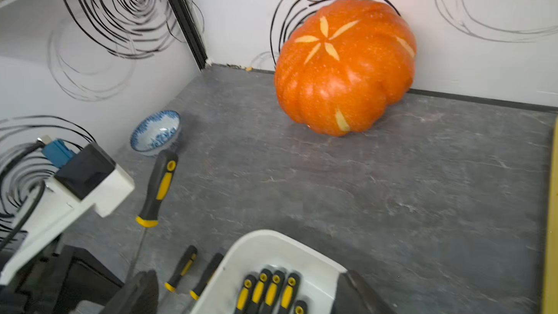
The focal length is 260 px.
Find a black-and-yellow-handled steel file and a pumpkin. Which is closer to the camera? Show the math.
Black-and-yellow-handled steel file: pixel (301, 306), depth ≈ 29.5 cm
Pumpkin: pixel (344, 72), depth ≈ 37.4 cm
Comparison: 29.5 < 37.4
Answer: black-and-yellow-handled steel file
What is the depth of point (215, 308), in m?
0.308
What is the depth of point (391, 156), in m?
0.409
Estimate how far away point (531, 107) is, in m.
0.394
